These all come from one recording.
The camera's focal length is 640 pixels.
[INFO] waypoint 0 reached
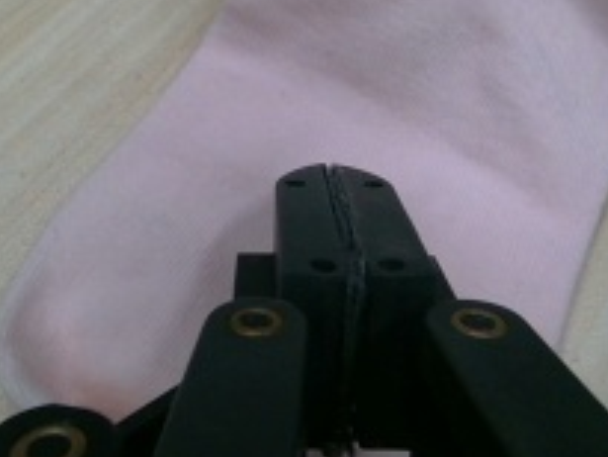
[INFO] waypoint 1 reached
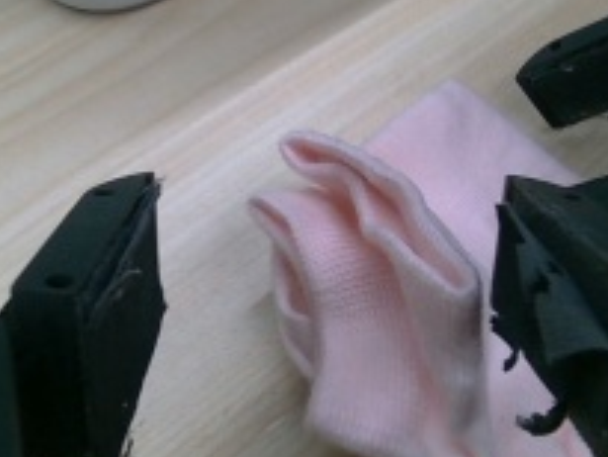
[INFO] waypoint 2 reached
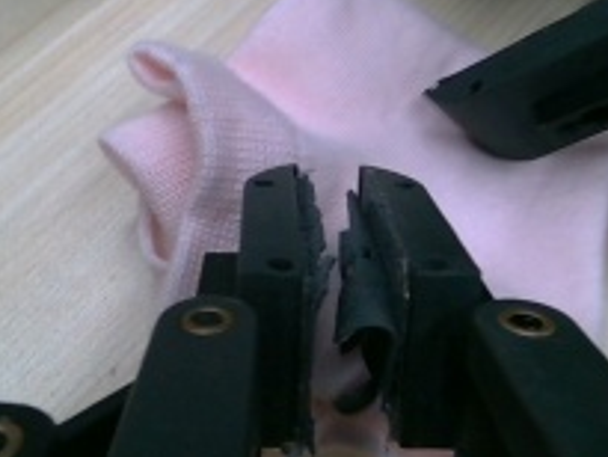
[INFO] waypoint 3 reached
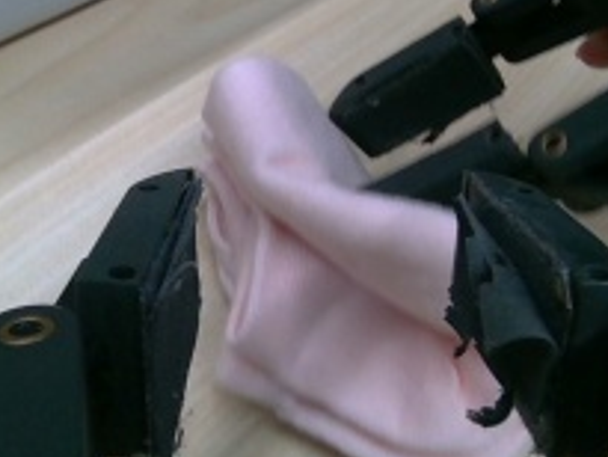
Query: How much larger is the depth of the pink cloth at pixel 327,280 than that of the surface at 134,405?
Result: 69 millimetres
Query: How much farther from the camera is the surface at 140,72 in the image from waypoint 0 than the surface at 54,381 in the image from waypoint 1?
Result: 53 millimetres
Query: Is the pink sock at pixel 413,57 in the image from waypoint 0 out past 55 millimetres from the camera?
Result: Yes
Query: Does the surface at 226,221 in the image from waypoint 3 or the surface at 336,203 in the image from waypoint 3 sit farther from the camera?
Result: The surface at 226,221 in the image from waypoint 3
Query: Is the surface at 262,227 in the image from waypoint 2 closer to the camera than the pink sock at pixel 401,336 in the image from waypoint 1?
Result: Yes
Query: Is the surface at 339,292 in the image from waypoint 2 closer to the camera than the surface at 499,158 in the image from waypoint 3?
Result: Yes
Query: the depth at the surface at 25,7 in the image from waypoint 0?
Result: 128 millimetres
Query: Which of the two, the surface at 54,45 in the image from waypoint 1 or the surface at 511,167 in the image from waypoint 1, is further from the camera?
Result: The surface at 54,45 in the image from waypoint 1
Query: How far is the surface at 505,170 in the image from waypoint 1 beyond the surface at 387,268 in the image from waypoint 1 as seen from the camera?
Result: 40 millimetres
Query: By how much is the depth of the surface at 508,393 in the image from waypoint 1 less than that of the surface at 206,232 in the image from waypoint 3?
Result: 46 millimetres
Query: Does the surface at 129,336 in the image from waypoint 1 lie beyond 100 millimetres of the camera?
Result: No
